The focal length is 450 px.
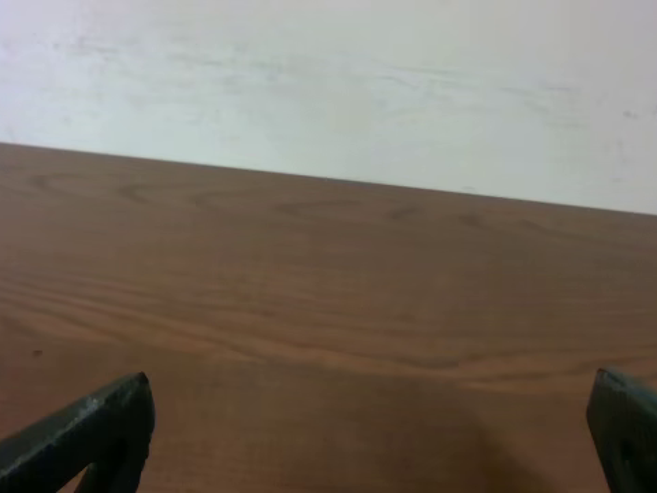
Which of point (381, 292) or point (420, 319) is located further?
point (381, 292)

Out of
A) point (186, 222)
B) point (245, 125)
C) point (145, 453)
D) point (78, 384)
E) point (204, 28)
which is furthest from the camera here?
point (245, 125)

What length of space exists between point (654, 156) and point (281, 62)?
0.49 m

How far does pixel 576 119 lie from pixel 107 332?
0.56 meters

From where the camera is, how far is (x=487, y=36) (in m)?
0.50

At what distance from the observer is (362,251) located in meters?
0.46

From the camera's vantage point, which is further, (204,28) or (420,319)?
(204,28)

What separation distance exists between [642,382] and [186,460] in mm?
322

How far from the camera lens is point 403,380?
31.2cm

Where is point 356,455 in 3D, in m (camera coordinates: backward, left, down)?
(-0.263, -0.017, 0.124)

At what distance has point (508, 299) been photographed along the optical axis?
396 millimetres

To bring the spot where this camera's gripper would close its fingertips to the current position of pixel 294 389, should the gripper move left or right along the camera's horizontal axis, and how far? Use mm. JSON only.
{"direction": "left", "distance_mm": 30}

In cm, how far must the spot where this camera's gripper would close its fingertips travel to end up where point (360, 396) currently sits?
21.6

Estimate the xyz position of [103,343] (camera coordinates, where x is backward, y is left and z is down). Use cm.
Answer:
(-33.6, 16.2, 7.0)

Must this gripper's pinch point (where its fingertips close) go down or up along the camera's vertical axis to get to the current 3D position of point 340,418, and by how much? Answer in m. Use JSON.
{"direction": "down", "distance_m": 0.076}

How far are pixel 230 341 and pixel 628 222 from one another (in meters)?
0.51

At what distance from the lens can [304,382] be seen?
309mm

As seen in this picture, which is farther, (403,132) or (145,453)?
(403,132)

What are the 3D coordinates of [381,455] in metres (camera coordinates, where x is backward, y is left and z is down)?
(-0.263, -0.032, 0.124)

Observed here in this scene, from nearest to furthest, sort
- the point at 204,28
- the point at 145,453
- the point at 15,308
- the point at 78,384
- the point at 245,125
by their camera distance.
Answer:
the point at 145,453 < the point at 78,384 < the point at 15,308 < the point at 204,28 < the point at 245,125

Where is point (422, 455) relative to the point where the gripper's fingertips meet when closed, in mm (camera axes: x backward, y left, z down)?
(-168, -49, 91)

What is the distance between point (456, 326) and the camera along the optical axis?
36.2 centimetres

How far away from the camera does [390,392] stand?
304mm

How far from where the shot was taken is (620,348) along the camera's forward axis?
34.5 cm

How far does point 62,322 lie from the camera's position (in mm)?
353

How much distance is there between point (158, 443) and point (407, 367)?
6.63 inches

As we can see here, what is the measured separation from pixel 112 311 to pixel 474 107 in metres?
0.45
